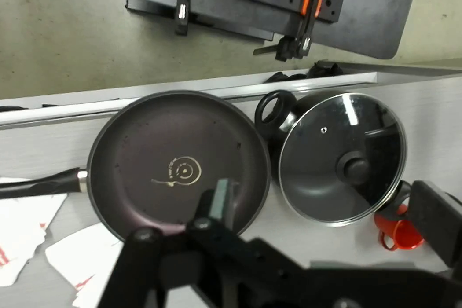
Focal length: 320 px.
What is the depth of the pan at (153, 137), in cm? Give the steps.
Real span ≈ 22.1 cm
Opposite edges: (119, 112), (126, 236)
Span in the image = √((126 − 119)² + (236 − 112)²) = 124 px
Distance = focal length × real span ÷ span in the image = 320 × 22.1 ÷ 124 = 57.0 cm
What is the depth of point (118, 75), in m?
1.344
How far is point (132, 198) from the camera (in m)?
0.601
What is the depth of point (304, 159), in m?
0.556
